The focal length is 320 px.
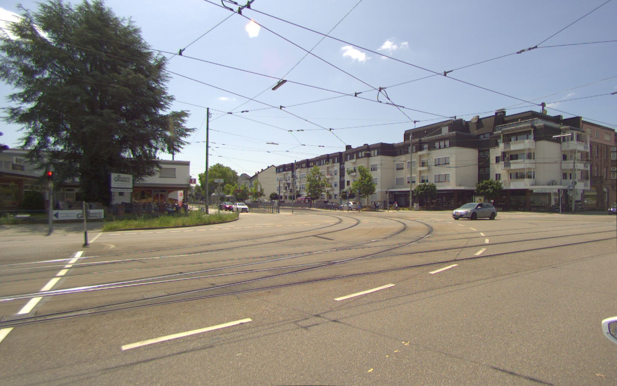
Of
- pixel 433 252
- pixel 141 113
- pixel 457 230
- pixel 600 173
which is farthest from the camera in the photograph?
pixel 600 173

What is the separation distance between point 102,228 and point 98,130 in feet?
47.5

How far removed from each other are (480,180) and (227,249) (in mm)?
47942

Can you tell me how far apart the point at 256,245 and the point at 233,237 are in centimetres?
261

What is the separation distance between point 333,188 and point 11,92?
59.0 meters

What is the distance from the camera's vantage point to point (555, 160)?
160 feet

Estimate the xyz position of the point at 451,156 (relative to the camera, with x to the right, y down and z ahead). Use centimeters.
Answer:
(2330, -616, 5221)

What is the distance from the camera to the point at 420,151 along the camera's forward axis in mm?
57027

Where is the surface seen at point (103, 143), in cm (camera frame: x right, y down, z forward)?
(-1729, -417, 2642)

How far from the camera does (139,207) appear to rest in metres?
26.3

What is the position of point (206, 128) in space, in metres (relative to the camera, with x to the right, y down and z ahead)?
(-11.87, -7.33, 35.93)

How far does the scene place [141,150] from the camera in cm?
2969

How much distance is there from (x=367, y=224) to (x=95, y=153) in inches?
983

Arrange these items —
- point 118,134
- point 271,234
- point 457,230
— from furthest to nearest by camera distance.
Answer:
point 118,134, point 457,230, point 271,234

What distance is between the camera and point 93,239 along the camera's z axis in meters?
11.9

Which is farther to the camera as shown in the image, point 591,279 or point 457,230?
point 457,230

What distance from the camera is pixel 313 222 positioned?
2070cm

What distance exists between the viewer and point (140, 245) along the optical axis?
1036 cm

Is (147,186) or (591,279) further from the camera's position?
(147,186)

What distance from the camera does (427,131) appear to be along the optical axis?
59.8m

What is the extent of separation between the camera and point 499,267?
7169mm

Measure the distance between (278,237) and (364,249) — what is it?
162 inches

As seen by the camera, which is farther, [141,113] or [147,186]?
[147,186]
